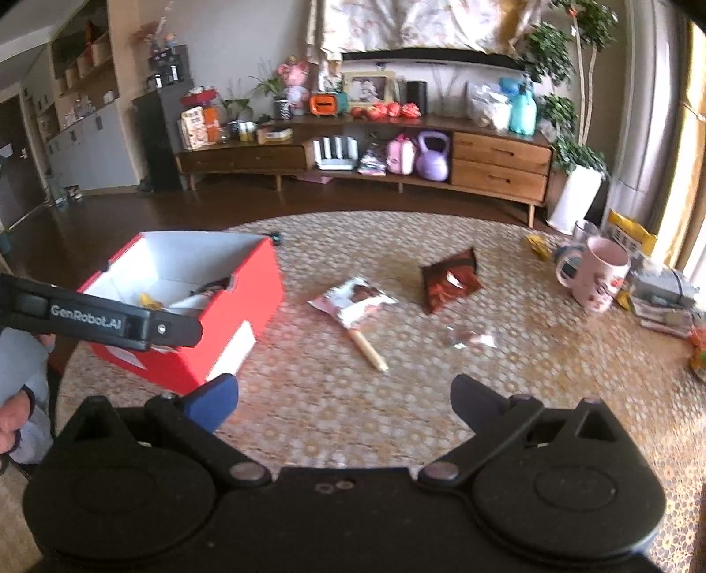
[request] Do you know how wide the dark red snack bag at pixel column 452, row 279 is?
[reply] ~7.8 cm
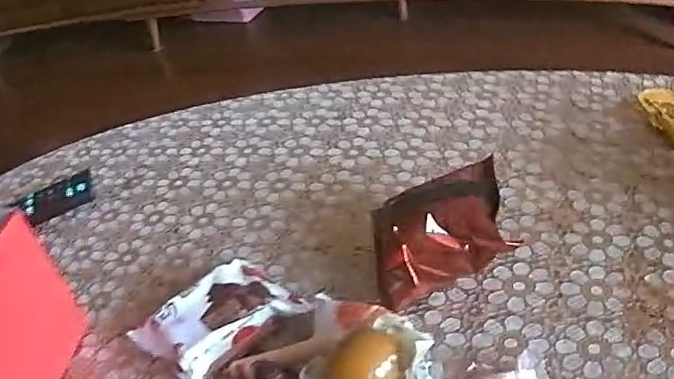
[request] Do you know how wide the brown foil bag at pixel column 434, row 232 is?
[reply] ~7.9 cm
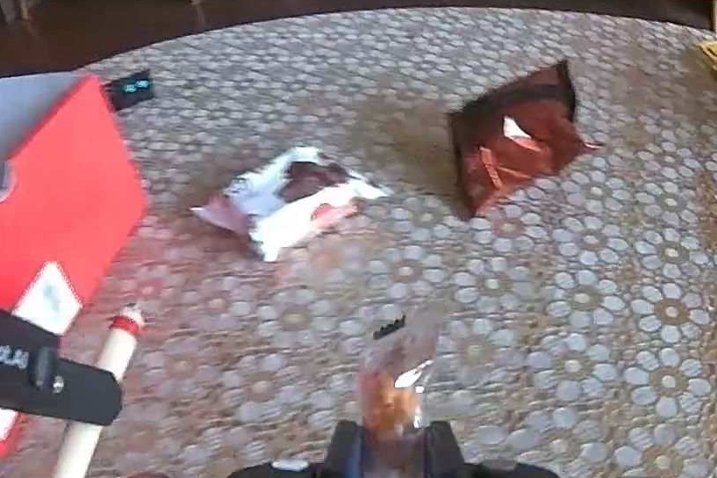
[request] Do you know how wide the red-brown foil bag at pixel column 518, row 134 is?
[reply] ~8.0 cm
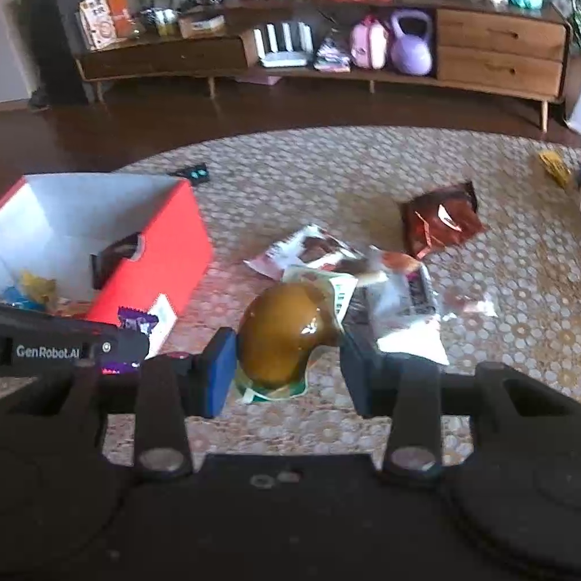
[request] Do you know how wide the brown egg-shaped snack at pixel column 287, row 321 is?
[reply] ~3.7 cm
